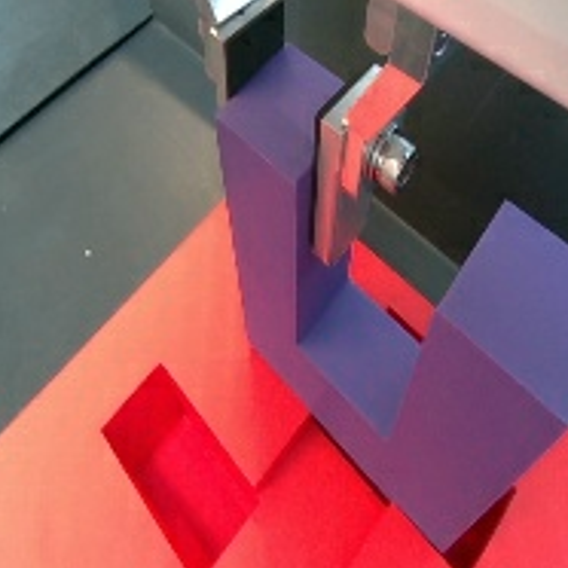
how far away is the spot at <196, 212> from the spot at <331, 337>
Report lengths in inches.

7 in

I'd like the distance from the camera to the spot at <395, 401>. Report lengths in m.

0.17 m or so.

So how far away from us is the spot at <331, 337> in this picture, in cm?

Around 18 cm.

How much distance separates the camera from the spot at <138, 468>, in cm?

24 cm or so.

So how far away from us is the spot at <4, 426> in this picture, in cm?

The camera is 26 cm from the spot at <4, 426>.

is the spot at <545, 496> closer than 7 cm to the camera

no

